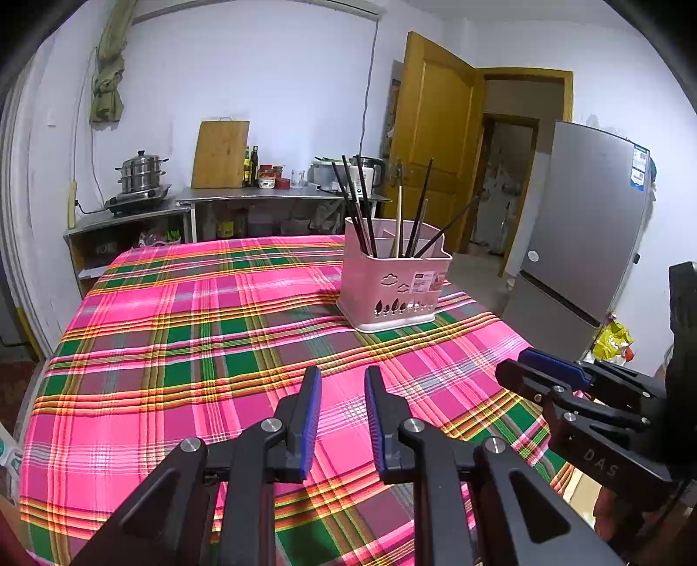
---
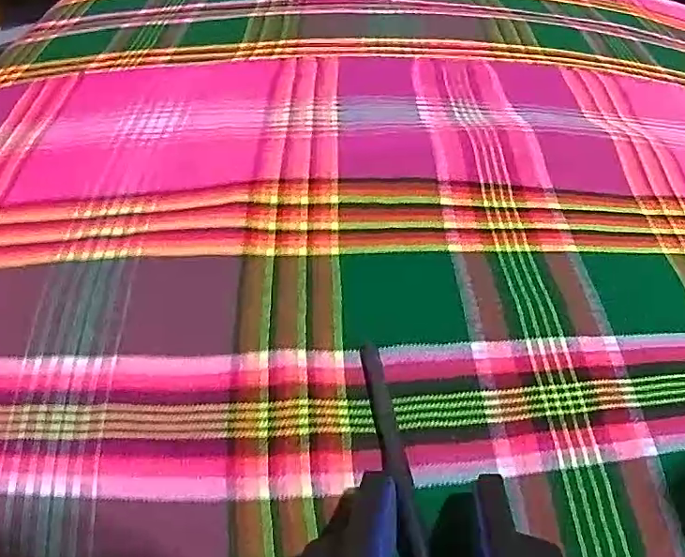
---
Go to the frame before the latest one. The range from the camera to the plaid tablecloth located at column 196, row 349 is 294mm.
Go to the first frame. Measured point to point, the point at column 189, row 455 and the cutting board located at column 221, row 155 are 1712mm apart.
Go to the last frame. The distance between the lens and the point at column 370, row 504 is 105mm.
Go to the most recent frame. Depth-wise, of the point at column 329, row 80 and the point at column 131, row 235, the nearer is the point at column 131, row 235.
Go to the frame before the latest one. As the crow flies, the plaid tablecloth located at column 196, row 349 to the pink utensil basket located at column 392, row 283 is 269mm.
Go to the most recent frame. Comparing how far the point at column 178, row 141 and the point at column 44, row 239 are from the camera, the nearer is the point at column 44, row 239.
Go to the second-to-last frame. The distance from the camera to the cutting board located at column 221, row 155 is 1300mm.
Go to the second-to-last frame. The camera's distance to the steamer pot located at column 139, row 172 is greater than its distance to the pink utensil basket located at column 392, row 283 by 567mm.
